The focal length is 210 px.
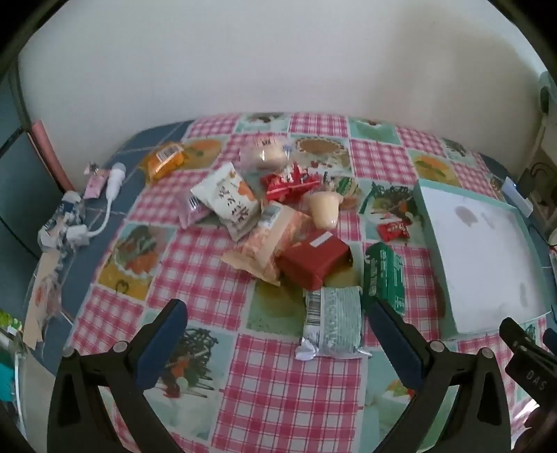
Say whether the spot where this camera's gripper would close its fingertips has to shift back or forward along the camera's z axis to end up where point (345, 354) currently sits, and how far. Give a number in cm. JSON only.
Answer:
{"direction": "forward", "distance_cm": 2.4}

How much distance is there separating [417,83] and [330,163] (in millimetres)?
341

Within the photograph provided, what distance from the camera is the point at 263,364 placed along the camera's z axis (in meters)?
0.174

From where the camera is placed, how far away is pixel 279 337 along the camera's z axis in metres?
0.189

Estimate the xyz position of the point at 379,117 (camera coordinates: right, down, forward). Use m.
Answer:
(0.251, -0.299, 0.420)

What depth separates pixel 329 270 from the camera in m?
0.193

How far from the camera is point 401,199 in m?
0.263

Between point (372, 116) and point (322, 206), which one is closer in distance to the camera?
point (322, 206)

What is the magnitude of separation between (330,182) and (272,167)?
0.100 m

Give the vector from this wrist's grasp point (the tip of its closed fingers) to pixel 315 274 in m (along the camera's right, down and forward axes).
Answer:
(0.033, -0.005, 0.050)

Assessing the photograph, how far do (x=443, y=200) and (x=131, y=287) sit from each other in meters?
0.469

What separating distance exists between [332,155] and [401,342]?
32.5cm

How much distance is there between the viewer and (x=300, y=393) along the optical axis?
0.500ft

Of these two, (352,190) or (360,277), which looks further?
(352,190)

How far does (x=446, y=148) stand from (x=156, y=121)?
813 mm

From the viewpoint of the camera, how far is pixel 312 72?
1.238 feet

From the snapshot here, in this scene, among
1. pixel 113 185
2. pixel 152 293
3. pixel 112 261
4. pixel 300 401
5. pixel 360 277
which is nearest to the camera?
pixel 300 401

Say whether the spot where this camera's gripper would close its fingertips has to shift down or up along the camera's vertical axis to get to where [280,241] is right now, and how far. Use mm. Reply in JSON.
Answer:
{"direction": "up", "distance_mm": 32}

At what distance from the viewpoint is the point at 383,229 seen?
240 mm

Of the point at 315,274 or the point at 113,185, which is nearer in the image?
the point at 315,274

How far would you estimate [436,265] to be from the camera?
193mm

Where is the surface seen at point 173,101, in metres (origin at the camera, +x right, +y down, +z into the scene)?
(-0.305, -0.405, 0.481)

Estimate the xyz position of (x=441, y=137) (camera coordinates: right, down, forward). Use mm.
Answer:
(390, -242, 354)

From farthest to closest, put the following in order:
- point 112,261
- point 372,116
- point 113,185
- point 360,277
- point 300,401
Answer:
point 372,116, point 113,185, point 112,261, point 360,277, point 300,401

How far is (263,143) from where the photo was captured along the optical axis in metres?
0.302

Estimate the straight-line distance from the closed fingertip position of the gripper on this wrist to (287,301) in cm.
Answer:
8.4

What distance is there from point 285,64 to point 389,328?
53.2 cm
